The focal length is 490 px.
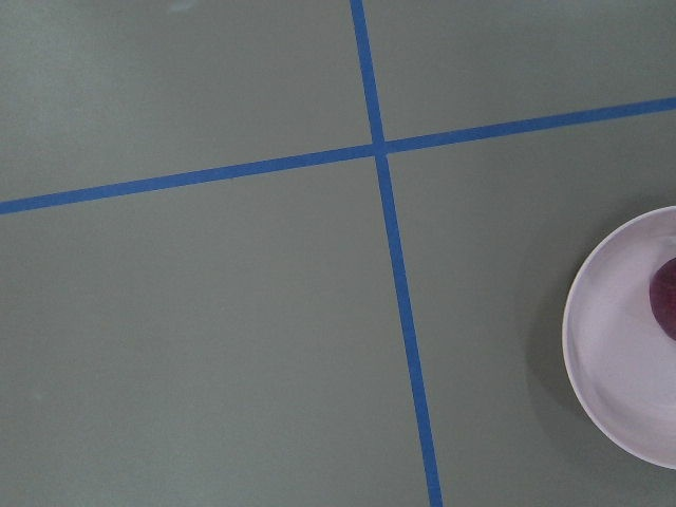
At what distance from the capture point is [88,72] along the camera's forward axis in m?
0.405

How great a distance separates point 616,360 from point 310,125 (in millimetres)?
309

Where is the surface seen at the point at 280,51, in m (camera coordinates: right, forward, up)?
(-0.047, 0.404, 0.168)

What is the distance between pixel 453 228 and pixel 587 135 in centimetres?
13.4

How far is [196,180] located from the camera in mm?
401

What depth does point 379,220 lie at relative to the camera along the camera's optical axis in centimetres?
39.9

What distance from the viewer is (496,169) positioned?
39.9cm

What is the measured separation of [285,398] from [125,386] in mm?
130

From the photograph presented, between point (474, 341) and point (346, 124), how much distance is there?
205 mm

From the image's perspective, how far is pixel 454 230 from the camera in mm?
398

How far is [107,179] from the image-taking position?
402mm

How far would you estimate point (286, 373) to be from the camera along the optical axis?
15.56 inches

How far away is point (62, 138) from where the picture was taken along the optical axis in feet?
1.322

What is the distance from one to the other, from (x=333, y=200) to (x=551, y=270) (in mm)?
186

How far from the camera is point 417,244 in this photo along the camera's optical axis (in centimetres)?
39.8

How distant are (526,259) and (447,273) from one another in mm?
65

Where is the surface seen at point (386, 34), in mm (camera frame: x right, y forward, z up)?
(40, 404, 182)

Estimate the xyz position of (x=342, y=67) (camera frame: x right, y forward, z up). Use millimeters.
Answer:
(4, 403, 155)
